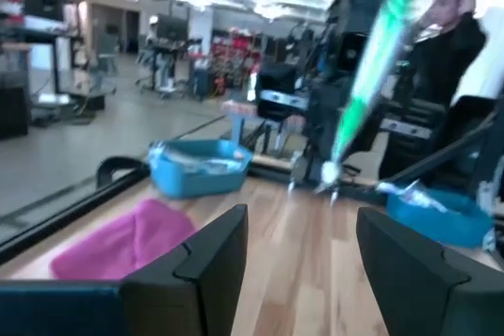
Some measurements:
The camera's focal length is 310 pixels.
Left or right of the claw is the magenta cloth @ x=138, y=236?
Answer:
left
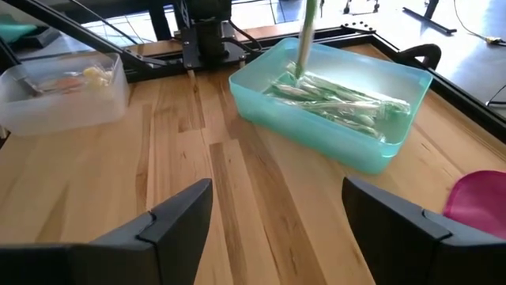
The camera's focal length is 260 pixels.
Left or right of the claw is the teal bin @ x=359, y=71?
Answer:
right
